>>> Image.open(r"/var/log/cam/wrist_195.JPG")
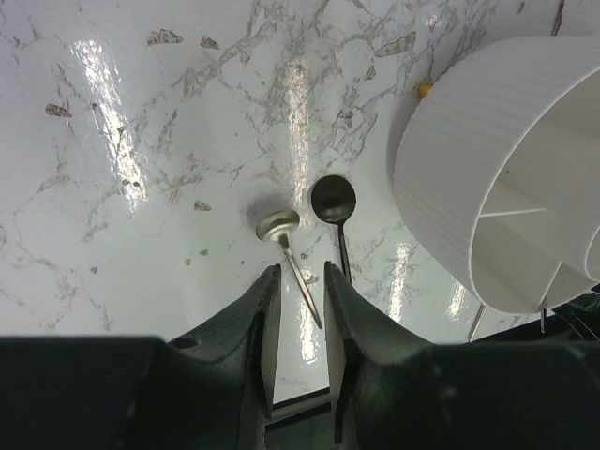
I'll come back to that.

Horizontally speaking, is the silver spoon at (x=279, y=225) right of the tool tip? no
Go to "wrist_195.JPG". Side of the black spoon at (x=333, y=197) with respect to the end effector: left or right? right
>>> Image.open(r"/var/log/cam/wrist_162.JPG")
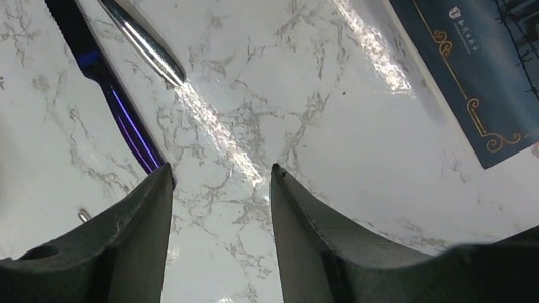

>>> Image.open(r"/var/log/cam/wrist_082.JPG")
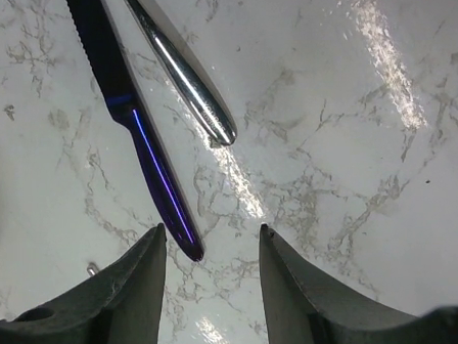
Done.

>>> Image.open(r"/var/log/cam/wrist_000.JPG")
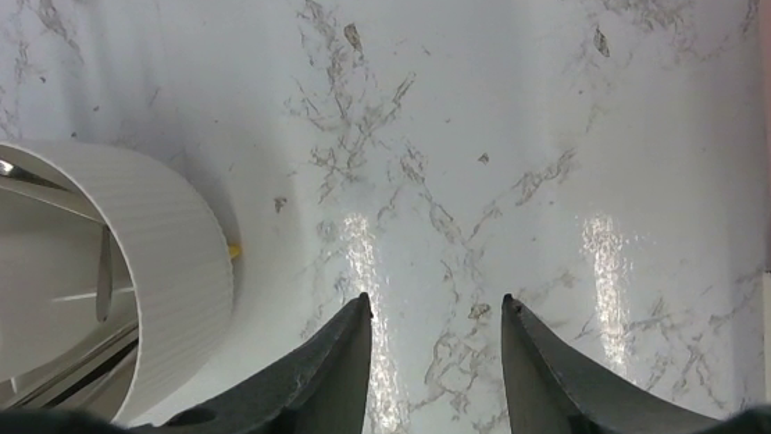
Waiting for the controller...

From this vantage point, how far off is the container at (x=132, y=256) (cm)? roughly 22 cm
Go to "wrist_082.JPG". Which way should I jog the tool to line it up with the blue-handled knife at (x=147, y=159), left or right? left
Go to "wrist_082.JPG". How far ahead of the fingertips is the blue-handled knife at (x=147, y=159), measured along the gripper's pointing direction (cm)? roughly 8 cm
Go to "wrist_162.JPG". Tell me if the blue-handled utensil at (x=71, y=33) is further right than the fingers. no
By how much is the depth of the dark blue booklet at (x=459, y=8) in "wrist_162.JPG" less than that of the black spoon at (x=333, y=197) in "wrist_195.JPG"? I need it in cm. 6 cm
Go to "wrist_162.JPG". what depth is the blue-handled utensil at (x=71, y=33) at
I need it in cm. roughly 26 cm
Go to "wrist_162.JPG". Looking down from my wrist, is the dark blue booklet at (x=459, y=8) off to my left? no
